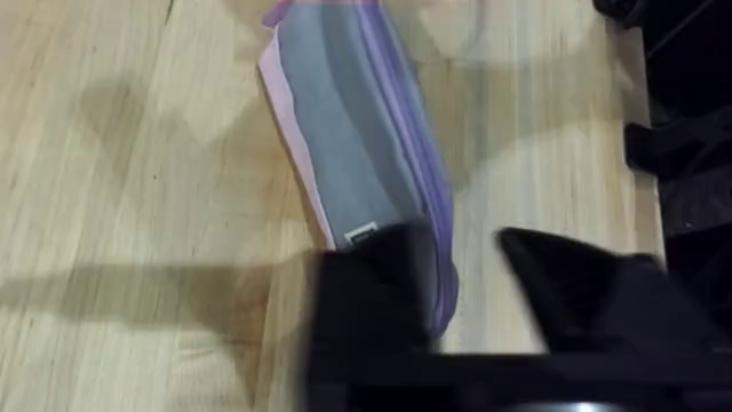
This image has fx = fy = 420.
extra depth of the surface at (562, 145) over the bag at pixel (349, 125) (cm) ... 16
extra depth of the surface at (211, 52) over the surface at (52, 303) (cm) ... 7
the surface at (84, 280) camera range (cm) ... 23
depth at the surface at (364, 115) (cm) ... 23
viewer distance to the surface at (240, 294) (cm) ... 25
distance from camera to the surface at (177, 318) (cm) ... 24
